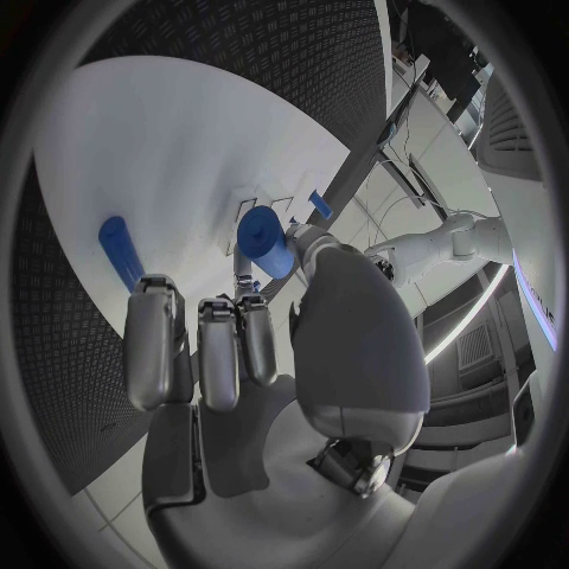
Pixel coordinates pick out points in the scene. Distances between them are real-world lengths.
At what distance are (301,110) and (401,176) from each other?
0.876 m

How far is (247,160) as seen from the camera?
103 mm

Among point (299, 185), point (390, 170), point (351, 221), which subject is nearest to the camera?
point (299, 185)

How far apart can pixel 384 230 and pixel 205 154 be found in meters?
1.446

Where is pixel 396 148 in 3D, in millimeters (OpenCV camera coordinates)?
(787, -728, 771)

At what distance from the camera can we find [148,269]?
88 mm

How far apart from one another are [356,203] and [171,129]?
56.41 inches

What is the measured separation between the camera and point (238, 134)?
8.2 cm

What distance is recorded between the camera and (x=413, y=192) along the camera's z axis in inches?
24.35

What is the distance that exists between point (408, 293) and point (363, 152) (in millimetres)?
1318

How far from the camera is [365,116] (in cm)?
20.7

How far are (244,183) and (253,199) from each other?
0.013m

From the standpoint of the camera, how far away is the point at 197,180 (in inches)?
3.22

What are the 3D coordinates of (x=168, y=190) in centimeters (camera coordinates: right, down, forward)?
(-6.1, -4.1, 6.9)

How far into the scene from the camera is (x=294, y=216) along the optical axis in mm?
262

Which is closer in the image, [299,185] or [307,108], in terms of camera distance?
[307,108]

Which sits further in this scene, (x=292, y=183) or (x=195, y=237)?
(x=292, y=183)

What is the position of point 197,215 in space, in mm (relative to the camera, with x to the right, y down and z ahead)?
(-58, -38, 100)

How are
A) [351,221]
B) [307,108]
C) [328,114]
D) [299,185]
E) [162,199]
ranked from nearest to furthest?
1. [162,199]
2. [307,108]
3. [328,114]
4. [299,185]
5. [351,221]

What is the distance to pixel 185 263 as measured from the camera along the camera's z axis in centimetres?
12.0

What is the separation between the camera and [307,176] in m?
0.197

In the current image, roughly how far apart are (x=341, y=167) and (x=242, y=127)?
322 millimetres
